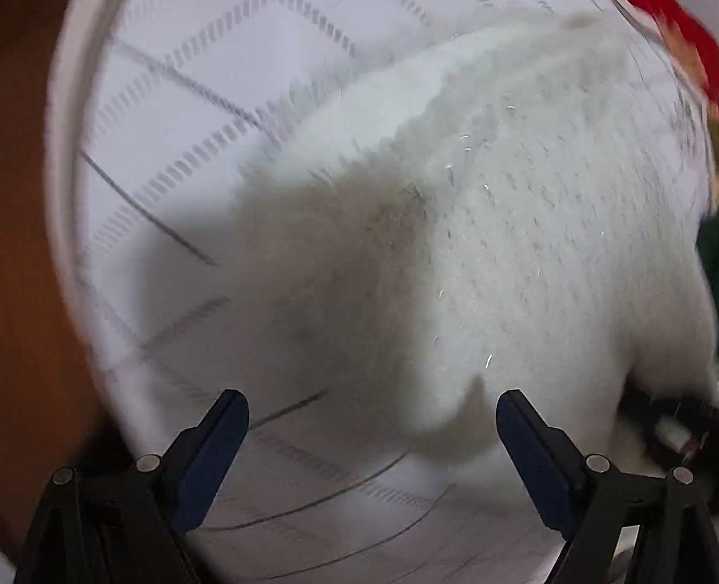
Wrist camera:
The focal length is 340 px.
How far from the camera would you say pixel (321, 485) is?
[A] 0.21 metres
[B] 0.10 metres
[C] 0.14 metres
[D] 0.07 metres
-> C
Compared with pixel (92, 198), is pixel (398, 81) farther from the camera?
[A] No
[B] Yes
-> B
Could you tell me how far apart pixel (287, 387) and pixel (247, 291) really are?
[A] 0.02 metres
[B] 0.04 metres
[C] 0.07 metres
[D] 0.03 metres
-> B
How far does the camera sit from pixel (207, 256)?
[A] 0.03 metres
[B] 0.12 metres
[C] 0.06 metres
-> B
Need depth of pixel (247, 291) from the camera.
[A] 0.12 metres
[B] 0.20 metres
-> A
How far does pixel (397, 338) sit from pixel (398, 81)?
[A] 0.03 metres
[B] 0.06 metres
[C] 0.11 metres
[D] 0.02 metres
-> C
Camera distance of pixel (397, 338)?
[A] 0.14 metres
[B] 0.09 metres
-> A
